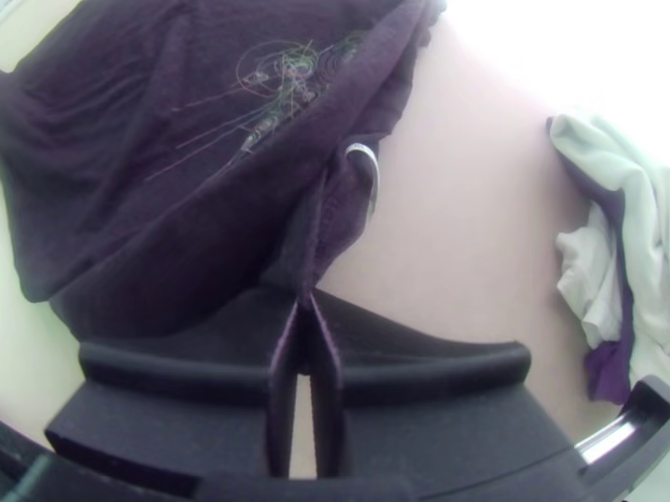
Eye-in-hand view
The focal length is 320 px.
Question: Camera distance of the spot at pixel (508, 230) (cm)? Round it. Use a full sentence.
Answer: Seen from the camera, the spot at pixel (508, 230) lies at a depth of 23 cm.

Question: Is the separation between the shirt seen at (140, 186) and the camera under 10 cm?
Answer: no

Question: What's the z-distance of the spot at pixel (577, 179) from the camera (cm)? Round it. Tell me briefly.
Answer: The spot at pixel (577, 179) sits 25 cm from the camera.

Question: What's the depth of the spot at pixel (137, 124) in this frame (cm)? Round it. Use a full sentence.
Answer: From the viewpoint of this photo, the spot at pixel (137, 124) is 21 cm away.

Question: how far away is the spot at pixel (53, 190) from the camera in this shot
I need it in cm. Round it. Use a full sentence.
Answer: Seen from the camera, the spot at pixel (53, 190) lies at a depth of 19 cm.

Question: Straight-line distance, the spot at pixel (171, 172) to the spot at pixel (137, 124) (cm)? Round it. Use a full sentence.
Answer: The distance separating the spot at pixel (171, 172) and the spot at pixel (137, 124) is roughly 7 cm.

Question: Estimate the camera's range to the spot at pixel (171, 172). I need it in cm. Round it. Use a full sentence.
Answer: The image puts the spot at pixel (171, 172) at a depth of 20 cm.

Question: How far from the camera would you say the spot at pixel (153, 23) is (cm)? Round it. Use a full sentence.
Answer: The spot at pixel (153, 23) lies at roughly 24 cm from the camera.

